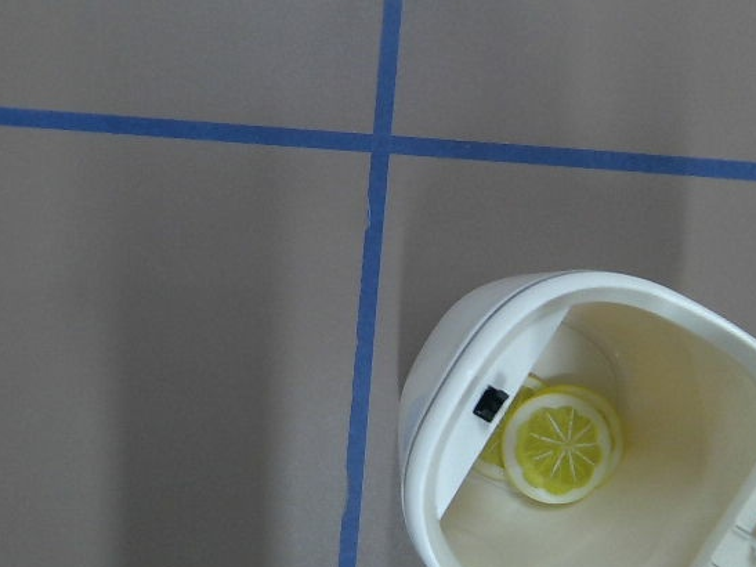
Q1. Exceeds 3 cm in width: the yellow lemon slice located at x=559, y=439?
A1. Yes.

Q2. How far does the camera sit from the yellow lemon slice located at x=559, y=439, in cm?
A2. 33.6 cm.

